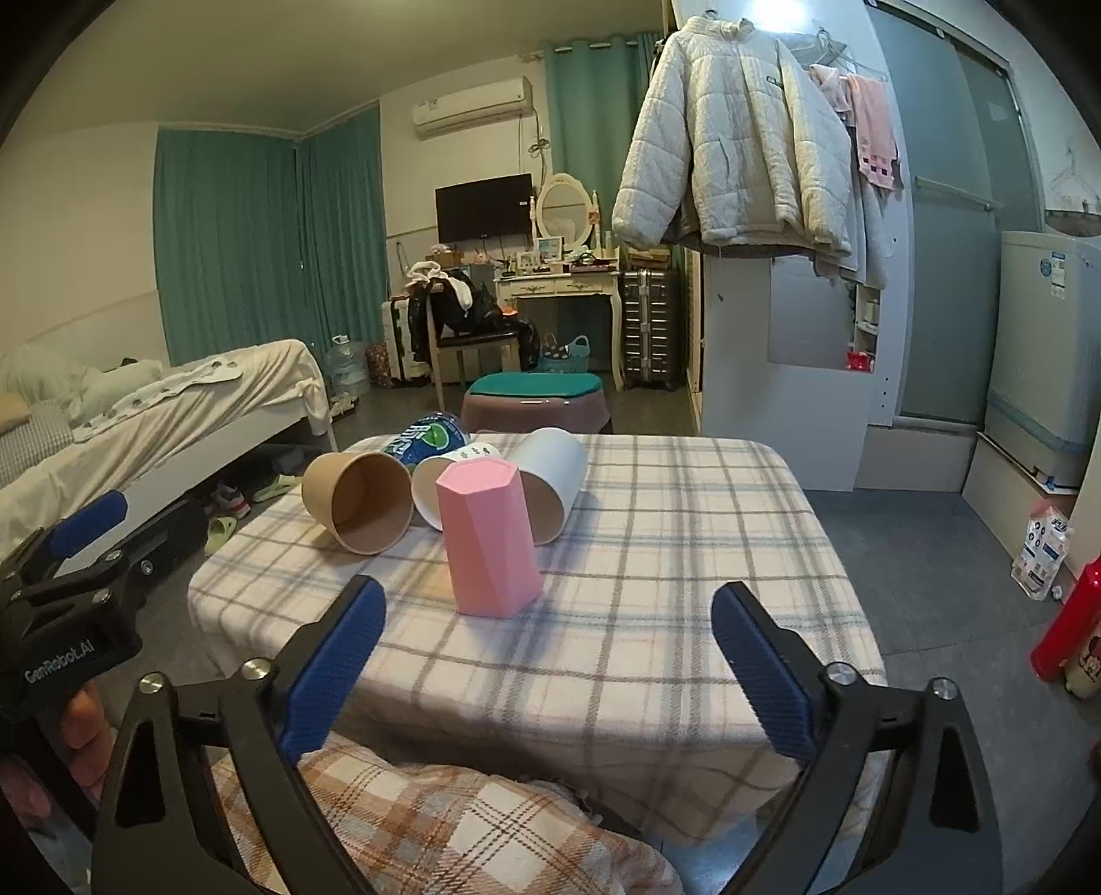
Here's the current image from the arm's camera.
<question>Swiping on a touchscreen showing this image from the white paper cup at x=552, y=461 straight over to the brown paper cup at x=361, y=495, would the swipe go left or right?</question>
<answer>Left.</answer>
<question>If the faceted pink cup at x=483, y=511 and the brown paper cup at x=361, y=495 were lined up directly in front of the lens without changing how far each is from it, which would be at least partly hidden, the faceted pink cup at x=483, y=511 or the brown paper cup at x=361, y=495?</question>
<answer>The brown paper cup.</answer>
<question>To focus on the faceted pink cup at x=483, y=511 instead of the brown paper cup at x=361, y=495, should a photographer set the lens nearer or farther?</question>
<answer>Nearer.</answer>
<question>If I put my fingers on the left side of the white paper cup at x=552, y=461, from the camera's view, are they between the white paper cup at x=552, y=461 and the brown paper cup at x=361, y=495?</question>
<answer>Yes.</answer>
